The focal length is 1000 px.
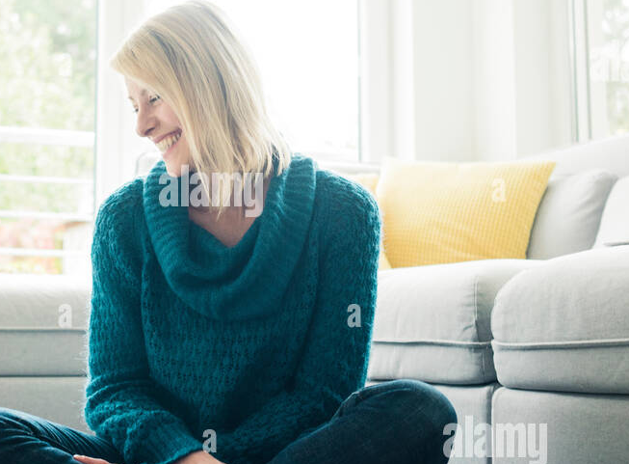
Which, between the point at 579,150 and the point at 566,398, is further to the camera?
the point at 579,150

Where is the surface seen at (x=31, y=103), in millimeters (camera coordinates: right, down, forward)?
(-1882, -854, 6487)

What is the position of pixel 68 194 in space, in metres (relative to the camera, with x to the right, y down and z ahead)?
(-1.63, -0.25, 6.51)

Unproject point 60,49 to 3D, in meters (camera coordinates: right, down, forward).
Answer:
(-1.70, -1.22, 6.53)

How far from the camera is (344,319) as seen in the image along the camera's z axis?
1465mm

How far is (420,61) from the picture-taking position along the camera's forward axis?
12.9 ft

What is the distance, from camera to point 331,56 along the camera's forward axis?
13.5ft

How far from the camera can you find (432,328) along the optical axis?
194 centimetres

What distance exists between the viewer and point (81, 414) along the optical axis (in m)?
2.31

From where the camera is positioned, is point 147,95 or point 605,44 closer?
point 147,95

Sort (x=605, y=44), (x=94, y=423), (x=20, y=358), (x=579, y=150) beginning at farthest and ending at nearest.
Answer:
(x=605, y=44), (x=579, y=150), (x=20, y=358), (x=94, y=423)

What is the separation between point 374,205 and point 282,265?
18 centimetres

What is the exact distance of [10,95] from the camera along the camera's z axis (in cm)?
641

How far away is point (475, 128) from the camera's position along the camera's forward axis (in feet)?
13.1

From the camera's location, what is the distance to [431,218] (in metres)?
2.83

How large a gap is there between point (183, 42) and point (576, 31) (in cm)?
256

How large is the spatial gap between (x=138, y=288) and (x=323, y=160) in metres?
2.10

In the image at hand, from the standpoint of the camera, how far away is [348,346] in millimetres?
1469

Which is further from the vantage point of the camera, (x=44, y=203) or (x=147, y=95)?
(x=44, y=203)

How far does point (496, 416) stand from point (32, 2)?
210 inches

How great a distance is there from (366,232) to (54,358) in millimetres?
1090

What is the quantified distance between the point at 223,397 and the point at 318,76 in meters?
2.78

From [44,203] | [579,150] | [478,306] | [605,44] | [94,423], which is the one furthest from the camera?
[44,203]
